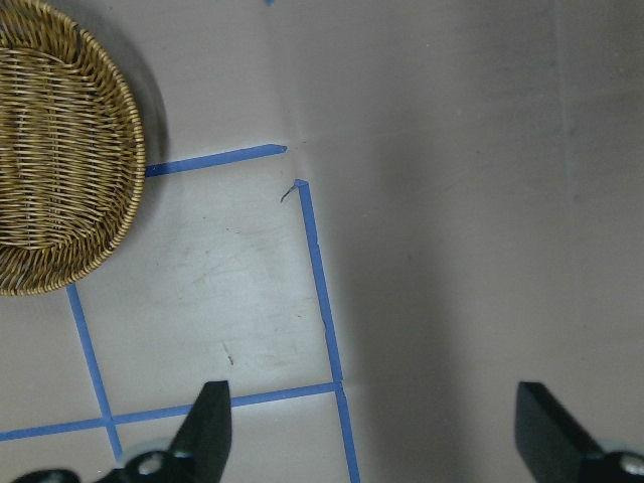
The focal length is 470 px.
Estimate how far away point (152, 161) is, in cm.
42.4
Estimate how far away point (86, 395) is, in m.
0.465
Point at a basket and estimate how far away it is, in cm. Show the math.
Pixel: (72, 148)
Opposite edges: (72, 20), (72, 282)
Apparent size = 282 - 20 = 262 px
True size ≈ 21.4 cm
Distance = focal length × true size / apparent size = 470 × 21.4 / 262 = 38.4 cm
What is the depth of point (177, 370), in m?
0.460
